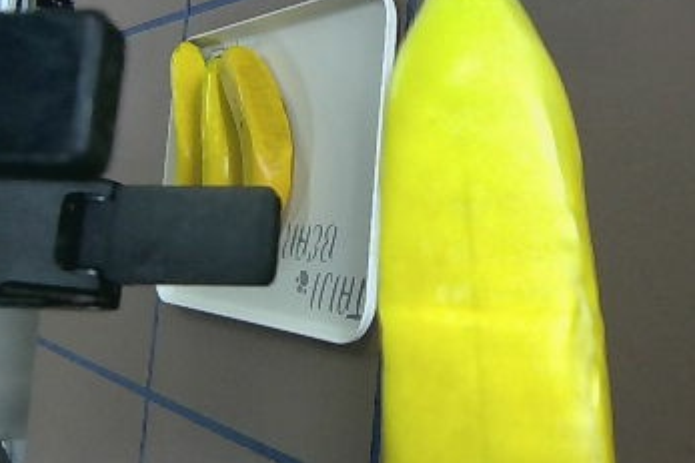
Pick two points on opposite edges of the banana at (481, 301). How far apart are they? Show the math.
True size ≈ 3.3 cm
Edges: (380, 310), (595, 292)
Apparent size = √((595 − 380)² + (310 − 292)²) = 216 px
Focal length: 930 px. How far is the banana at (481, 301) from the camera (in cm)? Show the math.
Distance = focal length × true size / apparent size = 930 × 3.3 / 216 = 14.2 cm
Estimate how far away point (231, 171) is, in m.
0.781
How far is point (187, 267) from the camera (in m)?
0.229
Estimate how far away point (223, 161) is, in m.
0.788
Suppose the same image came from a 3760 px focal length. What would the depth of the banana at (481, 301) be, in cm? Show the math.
Distance = focal length × true size / apparent size = 3760 × 3.3 / 216 = 57.4 cm
